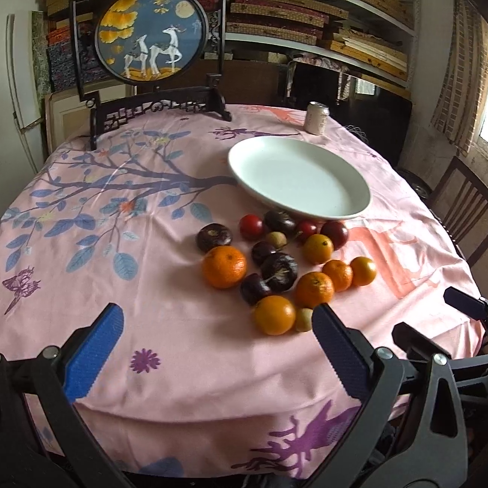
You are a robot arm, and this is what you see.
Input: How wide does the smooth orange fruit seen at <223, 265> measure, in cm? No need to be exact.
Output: 4cm
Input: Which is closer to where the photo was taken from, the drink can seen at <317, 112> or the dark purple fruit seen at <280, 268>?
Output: the dark purple fruit
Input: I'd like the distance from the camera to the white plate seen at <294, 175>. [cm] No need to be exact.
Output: 39cm
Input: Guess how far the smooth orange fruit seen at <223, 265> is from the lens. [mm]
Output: 221mm
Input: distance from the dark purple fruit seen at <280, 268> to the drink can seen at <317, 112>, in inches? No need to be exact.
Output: 21in
